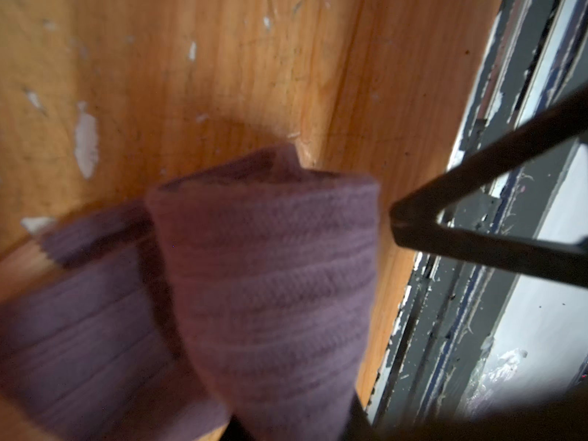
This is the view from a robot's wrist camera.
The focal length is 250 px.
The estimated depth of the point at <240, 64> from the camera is 2.7 in.
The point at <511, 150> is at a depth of 2.8 in.
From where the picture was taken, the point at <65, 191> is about 2.5 in away.
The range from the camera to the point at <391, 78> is 3.5 in.
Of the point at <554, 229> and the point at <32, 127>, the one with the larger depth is the point at <554, 229>.
